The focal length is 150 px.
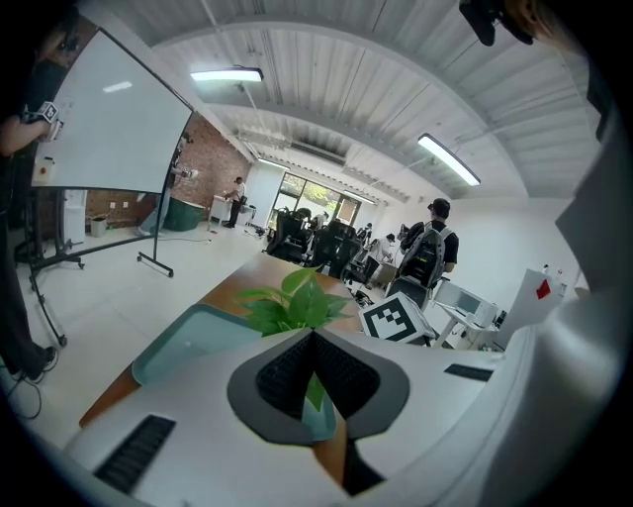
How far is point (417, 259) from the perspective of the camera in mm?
1106

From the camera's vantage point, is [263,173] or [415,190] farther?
[263,173]

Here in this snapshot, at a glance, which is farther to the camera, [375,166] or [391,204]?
[391,204]

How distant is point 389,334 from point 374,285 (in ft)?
13.220

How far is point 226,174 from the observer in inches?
153.53

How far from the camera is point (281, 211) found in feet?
7.095

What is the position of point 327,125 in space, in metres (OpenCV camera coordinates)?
(0.245, -2.335, 2.272)

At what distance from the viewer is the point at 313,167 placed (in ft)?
14.685

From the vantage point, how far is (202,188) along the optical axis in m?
3.164

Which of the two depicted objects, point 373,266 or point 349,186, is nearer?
point 373,266

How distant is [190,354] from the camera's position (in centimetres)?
19.8

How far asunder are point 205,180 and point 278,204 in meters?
2.353

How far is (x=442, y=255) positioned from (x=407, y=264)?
296mm

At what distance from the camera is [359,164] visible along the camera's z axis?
373.5cm

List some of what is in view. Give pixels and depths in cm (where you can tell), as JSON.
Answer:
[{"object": "backpack", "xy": [427, 253], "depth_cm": 105.5}, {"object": "plant", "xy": [296, 303]}]

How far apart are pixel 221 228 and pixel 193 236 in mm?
1291

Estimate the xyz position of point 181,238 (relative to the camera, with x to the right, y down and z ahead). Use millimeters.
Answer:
(-2583, -263, 2337)

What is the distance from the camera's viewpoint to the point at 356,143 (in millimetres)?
2451
